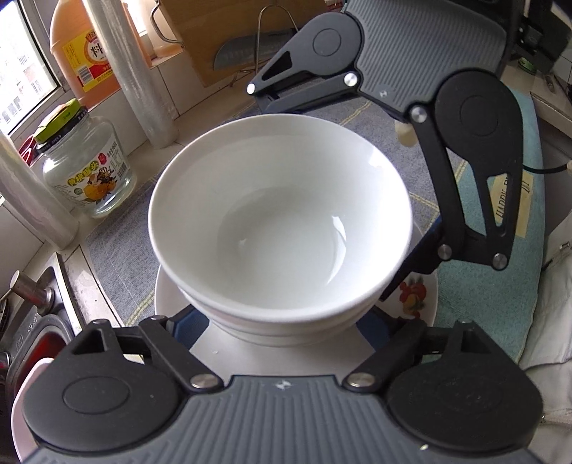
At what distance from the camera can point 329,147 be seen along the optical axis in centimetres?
12.8

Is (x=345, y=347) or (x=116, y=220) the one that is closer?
(x=345, y=347)

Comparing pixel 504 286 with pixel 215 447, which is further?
pixel 504 286

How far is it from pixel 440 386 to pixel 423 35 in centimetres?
13.4

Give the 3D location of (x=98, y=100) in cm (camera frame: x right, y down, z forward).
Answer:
(-28.2, -21.4, 29.2)

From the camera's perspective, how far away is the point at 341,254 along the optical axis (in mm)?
130

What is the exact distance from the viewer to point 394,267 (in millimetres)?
80

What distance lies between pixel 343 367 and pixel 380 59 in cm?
17.3

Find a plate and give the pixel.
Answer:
[418, 296]

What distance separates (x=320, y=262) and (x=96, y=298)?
24.1 centimetres

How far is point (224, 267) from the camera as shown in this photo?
0.129m

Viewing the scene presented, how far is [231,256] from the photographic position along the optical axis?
0.435 feet

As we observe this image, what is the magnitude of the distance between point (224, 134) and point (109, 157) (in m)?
0.231

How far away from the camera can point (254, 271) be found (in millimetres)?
132

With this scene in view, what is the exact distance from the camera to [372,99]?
10.8cm

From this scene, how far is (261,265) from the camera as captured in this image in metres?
0.133

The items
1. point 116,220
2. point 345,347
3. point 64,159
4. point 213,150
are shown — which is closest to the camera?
point 213,150

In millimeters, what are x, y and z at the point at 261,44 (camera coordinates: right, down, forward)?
(-35, -322, 350)
